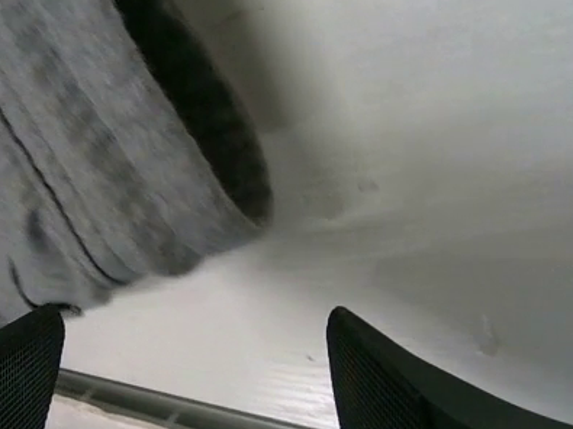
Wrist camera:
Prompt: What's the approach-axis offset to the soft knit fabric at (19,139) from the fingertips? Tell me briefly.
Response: About 7.3 cm.

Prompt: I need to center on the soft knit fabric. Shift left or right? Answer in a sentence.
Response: I'd say left.

